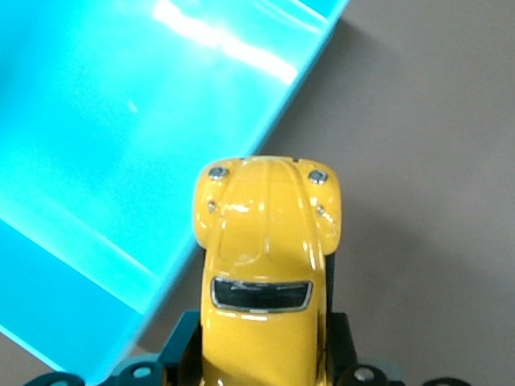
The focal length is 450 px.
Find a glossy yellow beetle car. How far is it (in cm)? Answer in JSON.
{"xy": [267, 212], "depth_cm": 13.9}
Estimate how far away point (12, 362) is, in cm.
42.2
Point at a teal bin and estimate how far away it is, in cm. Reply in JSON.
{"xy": [111, 45], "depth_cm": 38.6}
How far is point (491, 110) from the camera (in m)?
0.364
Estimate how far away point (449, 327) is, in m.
0.385
